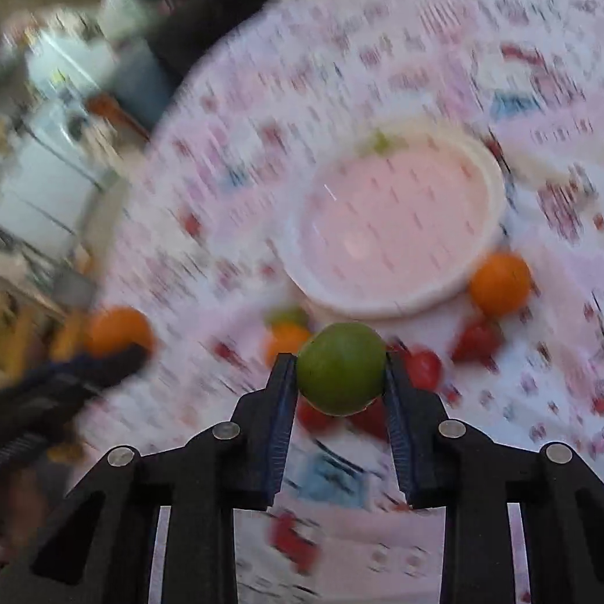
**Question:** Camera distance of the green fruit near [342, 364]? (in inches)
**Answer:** 4.2 inches

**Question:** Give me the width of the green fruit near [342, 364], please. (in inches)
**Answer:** 1.1 inches

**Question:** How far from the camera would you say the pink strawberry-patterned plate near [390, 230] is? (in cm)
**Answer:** 30.6 centimeters

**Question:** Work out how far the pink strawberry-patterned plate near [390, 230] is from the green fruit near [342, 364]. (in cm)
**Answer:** 21.2 centimeters

